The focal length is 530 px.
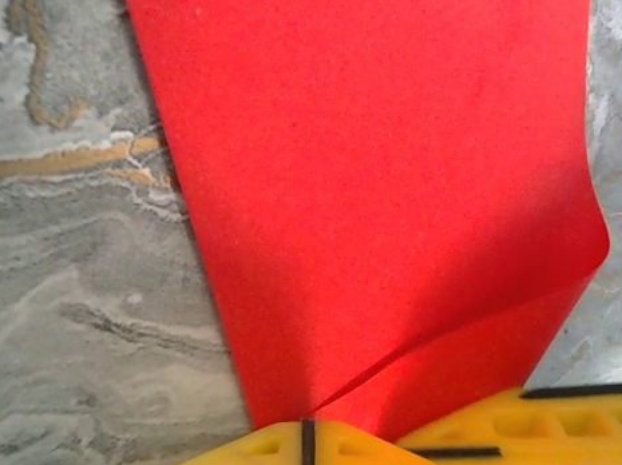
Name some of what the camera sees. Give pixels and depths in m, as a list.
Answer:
- paper [373,177]: 0.086 m

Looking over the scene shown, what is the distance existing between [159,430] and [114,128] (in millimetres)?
44

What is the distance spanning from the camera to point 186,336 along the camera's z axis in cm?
7.4

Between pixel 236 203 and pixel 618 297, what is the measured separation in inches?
5.48

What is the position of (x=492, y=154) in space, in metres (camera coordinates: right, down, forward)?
(0.035, -0.015, 0.103)

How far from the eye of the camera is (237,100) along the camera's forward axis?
0.07m

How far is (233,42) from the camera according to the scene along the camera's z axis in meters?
0.07

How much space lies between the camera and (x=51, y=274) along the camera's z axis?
0.06m

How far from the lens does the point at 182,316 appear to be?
73mm

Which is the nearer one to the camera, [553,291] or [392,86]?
[392,86]

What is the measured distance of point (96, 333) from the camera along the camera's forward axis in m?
0.07

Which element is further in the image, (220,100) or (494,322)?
(494,322)

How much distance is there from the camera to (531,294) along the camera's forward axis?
0.407ft

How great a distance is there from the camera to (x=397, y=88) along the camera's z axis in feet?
0.28

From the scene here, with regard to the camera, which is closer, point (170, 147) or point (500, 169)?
point (170, 147)

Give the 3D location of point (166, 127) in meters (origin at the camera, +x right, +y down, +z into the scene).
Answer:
(-0.018, -0.013, 0.065)

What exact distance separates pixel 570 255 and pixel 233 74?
10.0 centimetres
